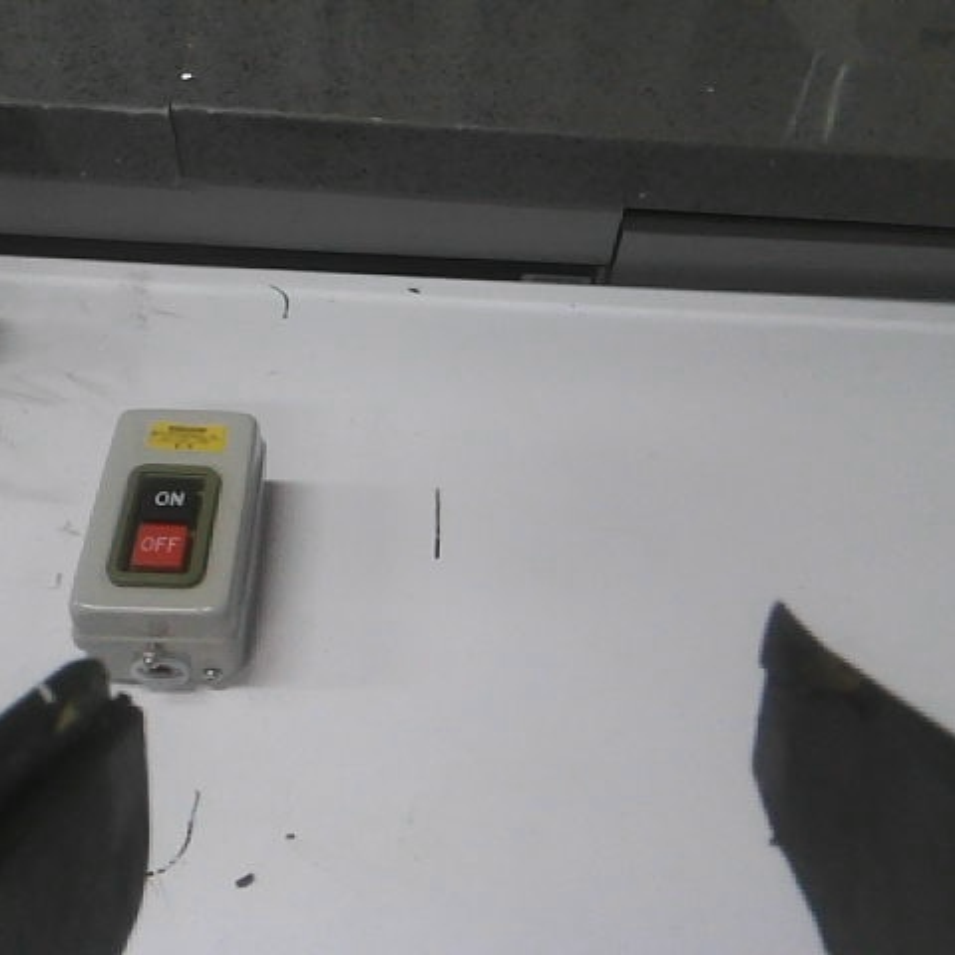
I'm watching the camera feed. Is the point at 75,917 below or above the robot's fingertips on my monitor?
Below
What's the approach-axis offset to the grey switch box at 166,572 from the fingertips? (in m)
0.206 metres
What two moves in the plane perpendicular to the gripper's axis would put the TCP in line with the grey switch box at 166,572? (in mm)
Left 94 millimetres, down 87 millimetres
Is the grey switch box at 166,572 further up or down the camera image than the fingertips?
Up
